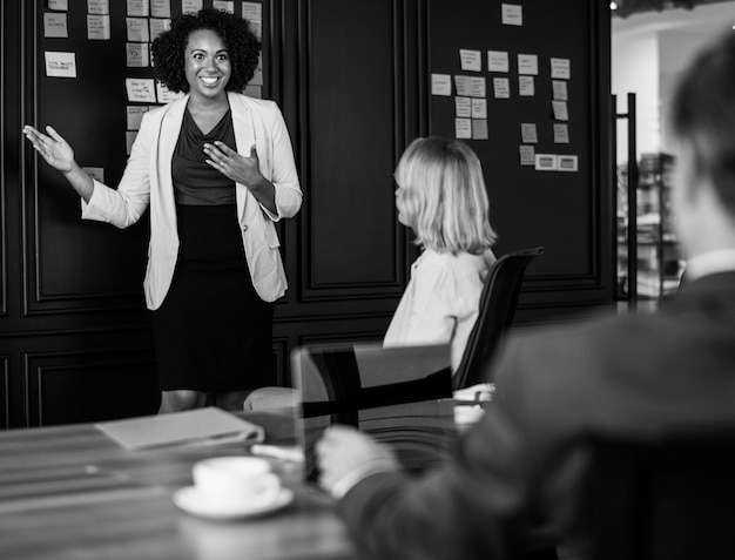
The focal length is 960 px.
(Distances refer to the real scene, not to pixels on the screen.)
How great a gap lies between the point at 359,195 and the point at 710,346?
165 inches

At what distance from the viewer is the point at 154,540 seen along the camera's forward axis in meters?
1.15

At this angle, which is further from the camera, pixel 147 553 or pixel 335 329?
pixel 335 329

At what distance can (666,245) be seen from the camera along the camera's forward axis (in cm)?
931

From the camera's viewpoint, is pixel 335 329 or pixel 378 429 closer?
pixel 378 429

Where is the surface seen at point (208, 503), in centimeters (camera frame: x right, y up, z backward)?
(-21, -29, -124)

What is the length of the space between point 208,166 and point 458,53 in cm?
185

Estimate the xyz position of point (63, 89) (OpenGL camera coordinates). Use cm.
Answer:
(-130, 82, -412)

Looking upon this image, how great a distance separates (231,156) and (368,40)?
1588 mm

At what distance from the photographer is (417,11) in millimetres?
4906

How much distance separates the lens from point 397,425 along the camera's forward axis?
4.66 feet

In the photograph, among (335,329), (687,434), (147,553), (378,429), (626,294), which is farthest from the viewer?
(626,294)

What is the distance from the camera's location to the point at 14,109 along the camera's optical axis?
4020 mm

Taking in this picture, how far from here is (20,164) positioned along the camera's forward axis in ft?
13.2

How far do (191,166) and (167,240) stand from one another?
0.30m

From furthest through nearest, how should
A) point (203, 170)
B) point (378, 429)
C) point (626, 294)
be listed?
point (626, 294) → point (203, 170) → point (378, 429)

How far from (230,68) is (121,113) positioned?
65 centimetres

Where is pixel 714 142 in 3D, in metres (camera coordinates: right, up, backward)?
(0.26, 0.10, -0.72)

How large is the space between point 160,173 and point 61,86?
761 millimetres

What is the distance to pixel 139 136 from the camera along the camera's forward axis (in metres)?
3.82

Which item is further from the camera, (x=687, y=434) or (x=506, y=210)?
(x=506, y=210)

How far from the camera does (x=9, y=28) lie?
4.01 m

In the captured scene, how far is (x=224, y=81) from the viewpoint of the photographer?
3783mm
